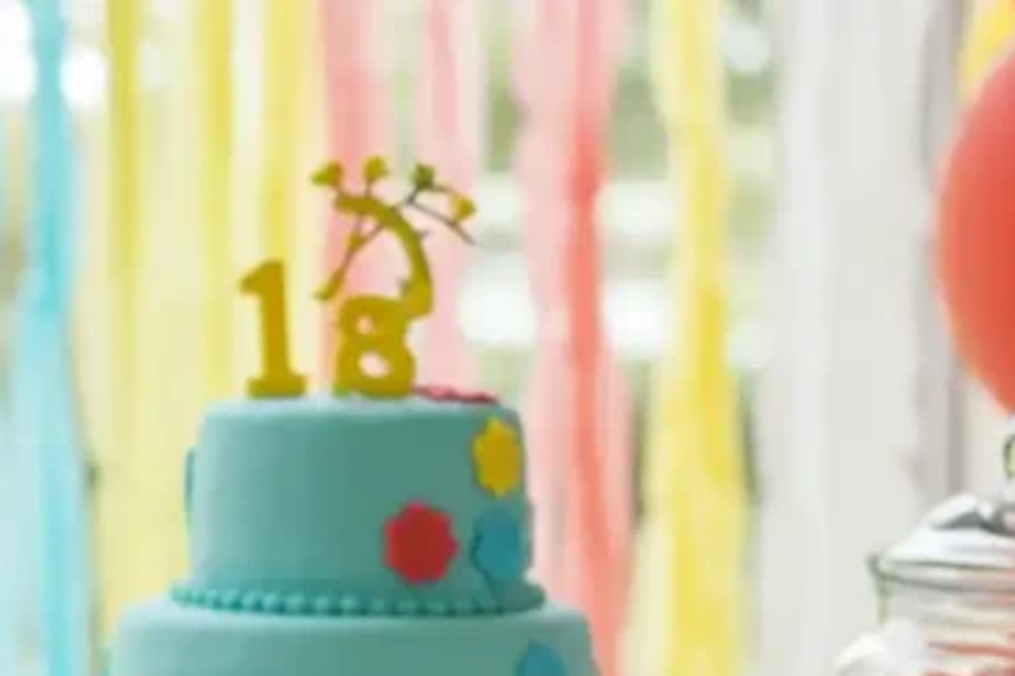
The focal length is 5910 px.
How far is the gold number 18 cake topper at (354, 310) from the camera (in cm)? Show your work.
Edges: (369, 156), (368, 398)
True size ≈ 9.3 cm
Size in the image = √((369 - 368)² + (398 - 156)²) = 242 px
Depth = focal length × true size / size in the image = 5910 × 9.3 / 242 = 227.1 cm
